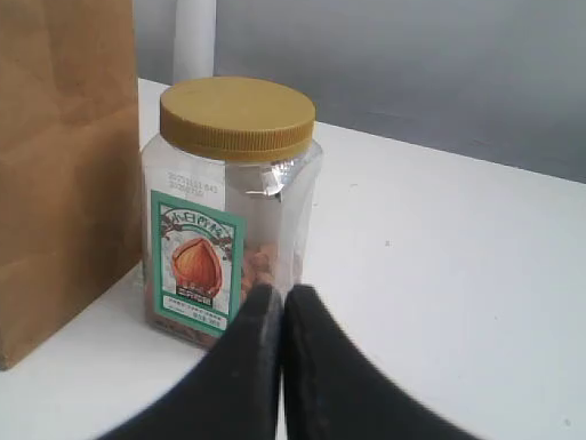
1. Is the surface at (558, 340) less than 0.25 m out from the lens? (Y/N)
N
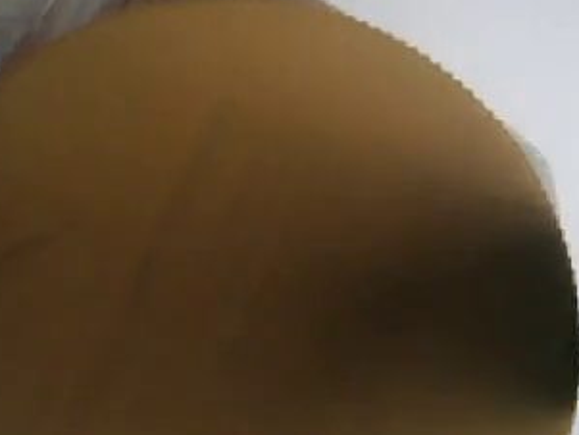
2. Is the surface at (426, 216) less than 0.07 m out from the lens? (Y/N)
N
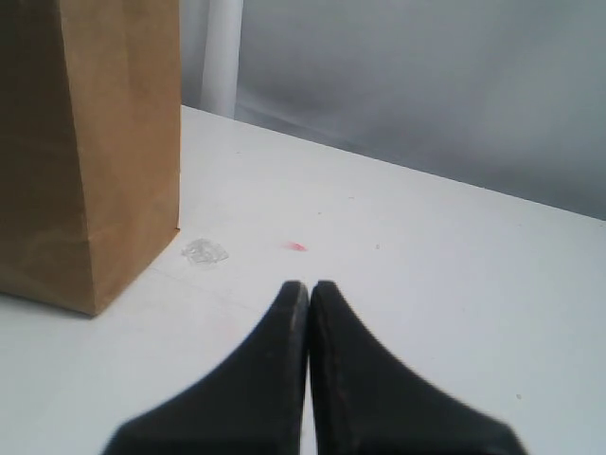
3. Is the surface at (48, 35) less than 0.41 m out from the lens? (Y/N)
Y
